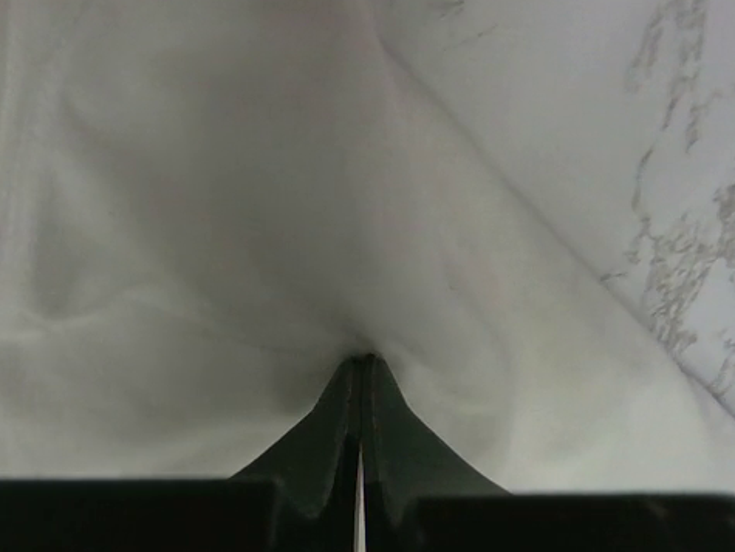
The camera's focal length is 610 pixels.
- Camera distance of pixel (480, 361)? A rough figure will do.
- Pixel (480, 361) is at a depth of 17 centimetres.
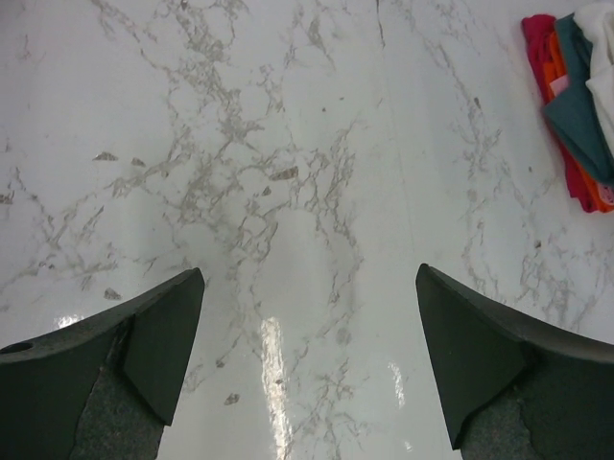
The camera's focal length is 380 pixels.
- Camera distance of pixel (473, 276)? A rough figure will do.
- Pixel (473, 276) is at a depth of 35 centimetres.
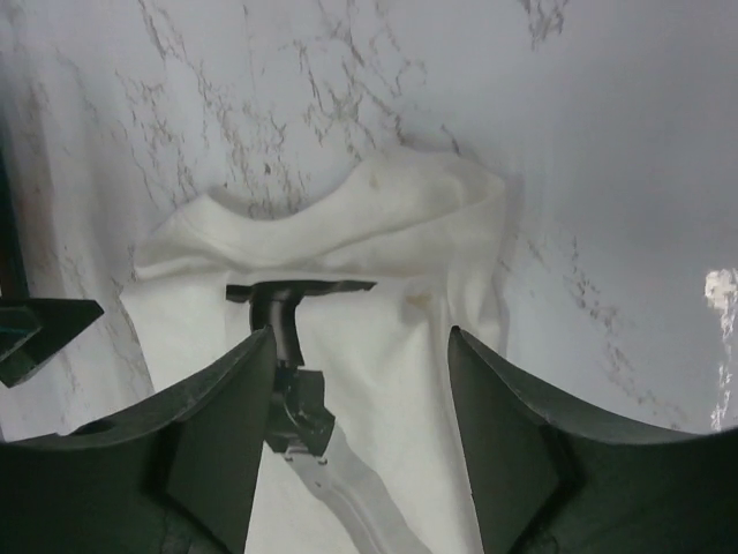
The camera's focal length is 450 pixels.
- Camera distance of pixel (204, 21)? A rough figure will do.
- Pixel (204, 21) is at a depth of 26 centimetres.
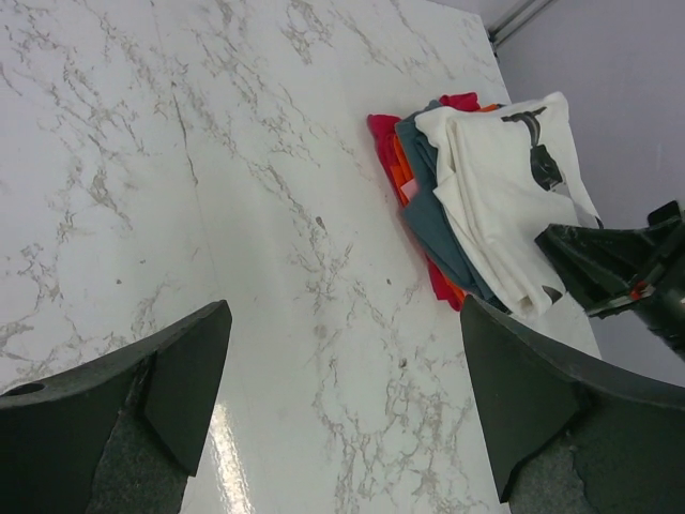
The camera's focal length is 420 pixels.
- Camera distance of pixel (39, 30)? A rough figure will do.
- Pixel (39, 30) is at a depth of 33 centimetres.
